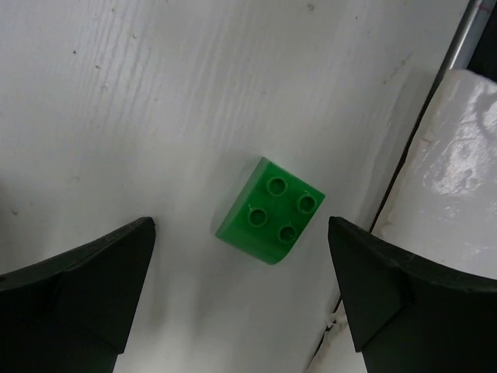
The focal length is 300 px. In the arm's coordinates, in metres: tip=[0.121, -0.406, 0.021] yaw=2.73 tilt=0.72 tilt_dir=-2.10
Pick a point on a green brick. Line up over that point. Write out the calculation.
Green brick: at (275, 206)
Going straight down, the gripper lands at: (238, 224)
Offset right in the image ≈ 0.016 m
Offset up in the image ≈ 0.011 m
Image right, in the arm's axes = (cos(yaw), sin(yaw)) = (cos(2.73), sin(2.73)) = (-0.916, 0.400)
Image up, in the arm's axes = (-sin(yaw), cos(yaw)) = (-0.400, -0.916)
Move = offset right × image right + offset up × image up = 0.016 × (-0.916, 0.400) + 0.011 × (-0.400, -0.916) = (-0.019, -0.004) m
Goal = tip + move = (0.121, -0.406) + (-0.019, -0.004) = (0.102, -0.410) m
Distance to move = √((-0.019)² + (-0.004)²) = 0.019 m
Already lined up (within 0.02 m)? 0.019 < 0.02, so yes
